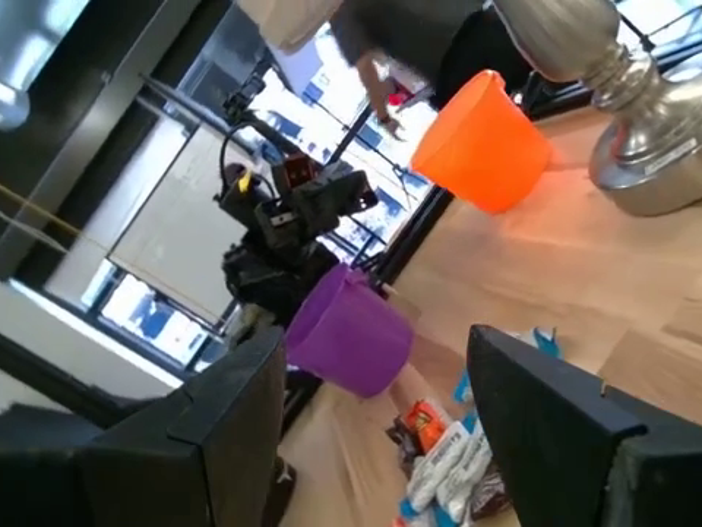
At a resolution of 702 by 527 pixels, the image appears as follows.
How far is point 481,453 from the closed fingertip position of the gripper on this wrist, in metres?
0.26

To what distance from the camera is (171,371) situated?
355.0 centimetres

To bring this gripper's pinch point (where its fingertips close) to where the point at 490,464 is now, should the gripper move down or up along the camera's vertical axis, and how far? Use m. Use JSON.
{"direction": "down", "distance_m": 0.122}

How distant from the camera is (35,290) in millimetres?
3364

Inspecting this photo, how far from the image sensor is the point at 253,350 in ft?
0.29

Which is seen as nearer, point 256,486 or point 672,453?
point 672,453

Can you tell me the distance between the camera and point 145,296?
137.47 inches

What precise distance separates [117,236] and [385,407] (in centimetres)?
335.6

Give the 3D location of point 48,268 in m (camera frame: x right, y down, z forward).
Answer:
(-2.193, 0.037, 3.366)

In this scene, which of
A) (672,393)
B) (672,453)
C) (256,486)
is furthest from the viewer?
(672,393)

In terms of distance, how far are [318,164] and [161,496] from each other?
641mm

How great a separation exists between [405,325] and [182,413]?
21.17 inches

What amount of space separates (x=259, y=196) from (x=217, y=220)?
2873mm

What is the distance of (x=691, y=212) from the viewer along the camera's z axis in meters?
0.33

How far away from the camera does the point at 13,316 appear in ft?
10.58

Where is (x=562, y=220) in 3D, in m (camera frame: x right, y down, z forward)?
(0.201, -0.041, 0.457)

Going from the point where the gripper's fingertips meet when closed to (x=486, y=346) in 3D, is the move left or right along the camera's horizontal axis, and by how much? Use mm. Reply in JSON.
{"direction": "right", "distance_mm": 19}

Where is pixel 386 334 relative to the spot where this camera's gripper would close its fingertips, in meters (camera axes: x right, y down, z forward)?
(0.034, 0.065, 0.454)

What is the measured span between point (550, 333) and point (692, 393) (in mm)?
124

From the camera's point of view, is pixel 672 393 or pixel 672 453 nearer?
pixel 672 453

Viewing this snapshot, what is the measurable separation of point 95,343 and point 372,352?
3.42 m

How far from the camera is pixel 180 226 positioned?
3.35m

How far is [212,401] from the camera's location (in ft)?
0.22

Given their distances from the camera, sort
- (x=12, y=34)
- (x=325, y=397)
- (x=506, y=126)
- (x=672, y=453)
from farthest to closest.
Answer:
(x=12, y=34) > (x=325, y=397) > (x=506, y=126) > (x=672, y=453)

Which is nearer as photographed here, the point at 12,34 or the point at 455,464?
the point at 455,464

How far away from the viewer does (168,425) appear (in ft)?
0.20

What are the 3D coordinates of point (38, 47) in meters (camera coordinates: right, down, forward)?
(-2.040, -1.407, 3.022)
